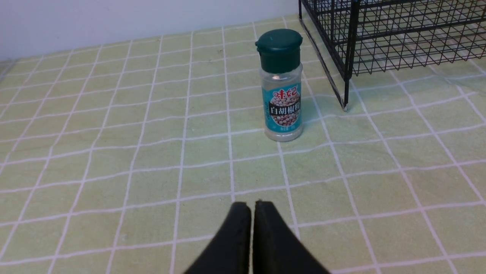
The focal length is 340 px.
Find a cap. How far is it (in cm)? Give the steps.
Location: (279, 43)
Endpoints: (279, 29), (279, 73)
Span in pixels = 73 - 29 = 44 px
Real span ≈ 3.8 cm
Distance = focal length * real span / span in pixels = 340 * 3.8 / 44 = 29.4 cm
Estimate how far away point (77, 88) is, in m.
0.461
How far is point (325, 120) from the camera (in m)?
0.353
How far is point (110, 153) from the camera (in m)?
0.356
